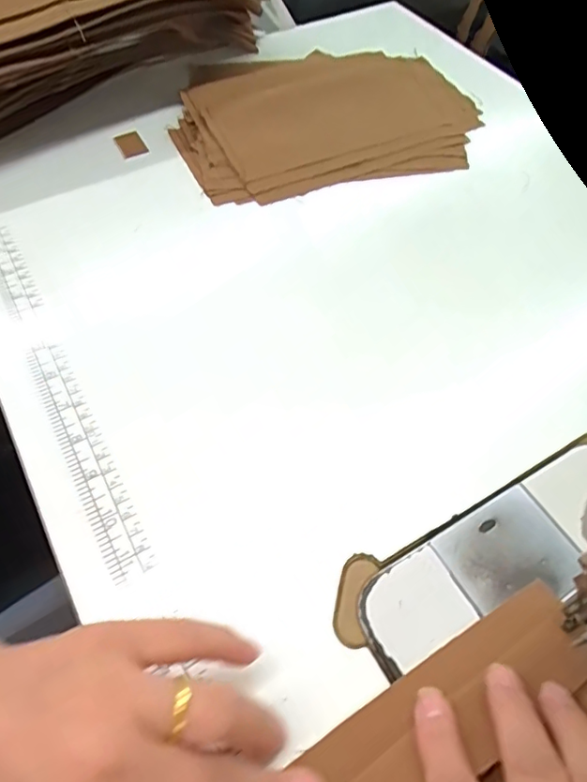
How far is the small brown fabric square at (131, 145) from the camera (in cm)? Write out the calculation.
Edge pixels: (118, 149), (143, 141)
True size: about 2.3 cm
Size in the image = sqrt((143 - 118)^2 + (149 - 141)^2) = 26 px
Focal length: about 530 px
Distance from the camera = focal length * true size / size in the image = 530 * 2.3 / 26 = 46.9 cm
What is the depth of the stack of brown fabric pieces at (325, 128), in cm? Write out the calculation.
Edge pixels: (173, 144), (474, 104)
True size: about 27.1 cm
Size in the image = sqrt((474 - 173)^2 + (144 - 104)^2) = 304 px
Distance from the camera = focal length * true size / size in the image = 530 * 27.1 / 304 = 47.2 cm
